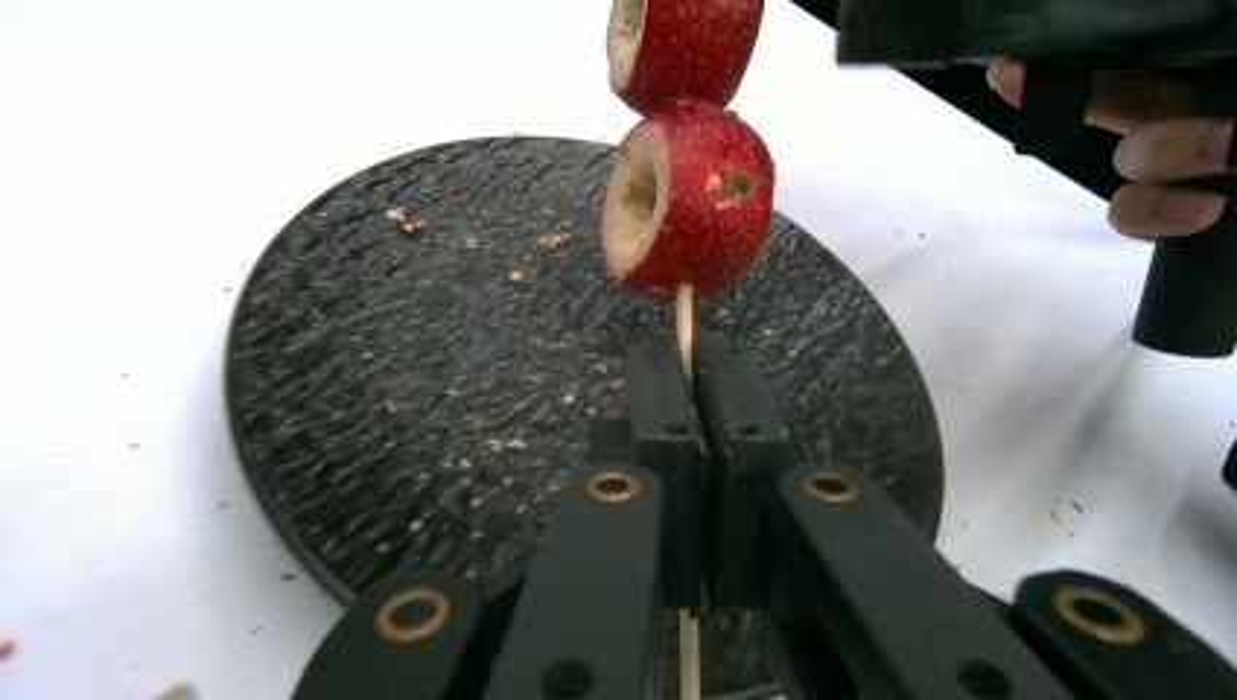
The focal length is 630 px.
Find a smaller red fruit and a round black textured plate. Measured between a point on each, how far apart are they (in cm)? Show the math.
Smaller red fruit: pixel (689, 196), depth ≈ 9.1 cm
Round black textured plate: pixel (427, 342), depth ≈ 18.5 cm
Difference across the image ≈ 6.9 cm
Depth difference = 18.5 - 9.1 = 9.4 cm
Straight-line distance = sqrt(difference across the image^2 + depth difference^2) = sqrt(6.9^2 + 9.4^2) = 11.7 cm
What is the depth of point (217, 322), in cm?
18.6
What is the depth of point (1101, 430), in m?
0.254
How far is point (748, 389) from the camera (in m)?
0.088
